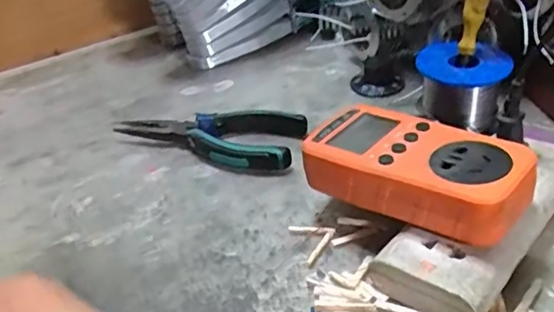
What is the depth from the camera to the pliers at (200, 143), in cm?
44.1
